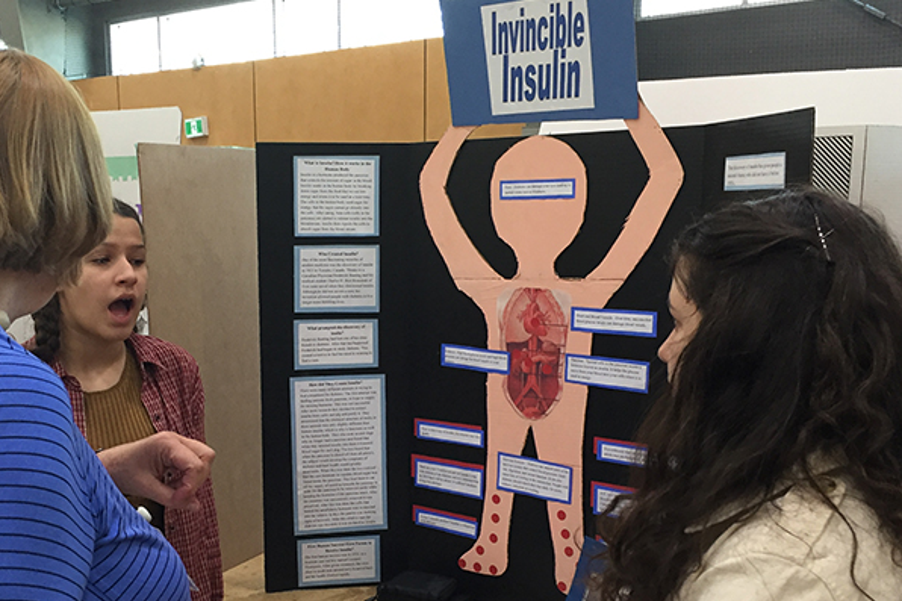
The wooden partition board at (212,311), length end to end? (Unit: feet) Reply in plain English.

3.3 feet, roughly.

Which one is closer up, the cardboard human figure cutout or the wooden partition board at (212,311)? Reply in plain English.

The cardboard human figure cutout is closest.

How much distance lies between the wooden partition board at (212,311) and the black tri-fold display board at (469,345), point to point? (Unit: feet) Reply in plain English.

2.9 feet

